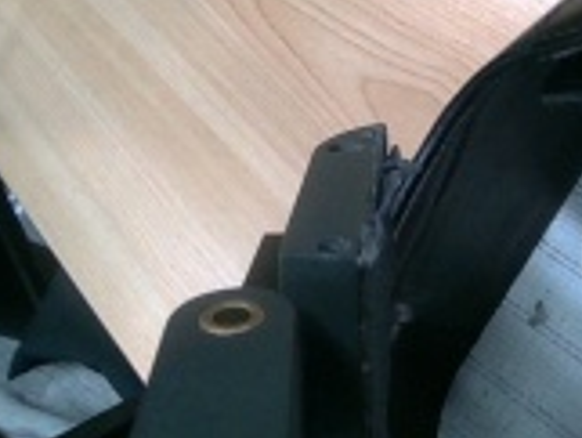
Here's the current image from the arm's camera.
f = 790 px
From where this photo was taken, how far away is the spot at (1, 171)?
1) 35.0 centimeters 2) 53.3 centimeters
1

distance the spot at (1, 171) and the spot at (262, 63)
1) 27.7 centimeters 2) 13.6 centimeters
2

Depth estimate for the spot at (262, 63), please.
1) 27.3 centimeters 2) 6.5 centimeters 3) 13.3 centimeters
1

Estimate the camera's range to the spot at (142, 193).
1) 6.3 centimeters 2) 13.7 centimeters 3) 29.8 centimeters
3

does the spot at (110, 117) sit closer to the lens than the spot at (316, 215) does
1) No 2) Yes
1

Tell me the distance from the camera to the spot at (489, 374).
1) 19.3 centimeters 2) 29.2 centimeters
1

